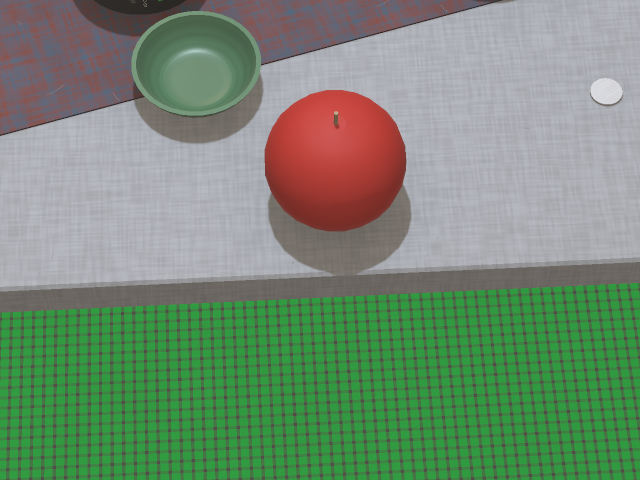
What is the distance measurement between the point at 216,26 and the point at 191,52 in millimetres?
23

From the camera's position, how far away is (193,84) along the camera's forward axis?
1.31 metres

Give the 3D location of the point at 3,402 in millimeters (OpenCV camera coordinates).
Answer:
(-305, 157, 2037)

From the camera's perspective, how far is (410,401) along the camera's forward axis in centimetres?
203.9

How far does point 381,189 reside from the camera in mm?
1212

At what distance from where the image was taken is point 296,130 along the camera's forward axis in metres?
1.21

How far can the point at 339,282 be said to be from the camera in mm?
1252

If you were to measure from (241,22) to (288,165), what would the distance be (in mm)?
165

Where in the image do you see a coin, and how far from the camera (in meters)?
(606, 92), 1.311 meters

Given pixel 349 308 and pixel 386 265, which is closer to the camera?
pixel 386 265

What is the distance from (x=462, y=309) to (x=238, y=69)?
0.82 m

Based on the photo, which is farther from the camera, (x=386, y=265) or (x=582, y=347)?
(x=582, y=347)

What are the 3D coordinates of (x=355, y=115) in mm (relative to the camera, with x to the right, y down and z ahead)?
(20, -71, 1211)

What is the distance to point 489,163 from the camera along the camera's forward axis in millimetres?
1285

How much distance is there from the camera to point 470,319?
208.7 cm

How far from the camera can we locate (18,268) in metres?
1.25

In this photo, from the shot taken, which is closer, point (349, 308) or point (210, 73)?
point (210, 73)

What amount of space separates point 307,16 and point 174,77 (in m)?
0.10
